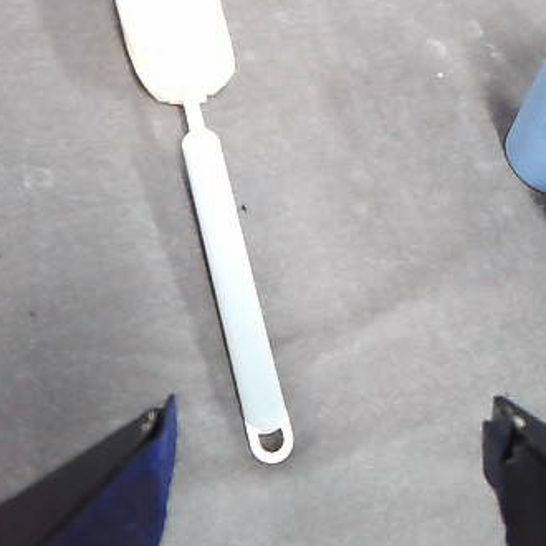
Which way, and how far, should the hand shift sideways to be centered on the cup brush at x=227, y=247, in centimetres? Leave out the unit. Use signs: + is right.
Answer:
-5.0
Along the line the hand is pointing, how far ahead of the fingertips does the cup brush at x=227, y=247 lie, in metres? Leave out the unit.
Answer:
0.218
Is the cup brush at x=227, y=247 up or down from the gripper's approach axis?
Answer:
down
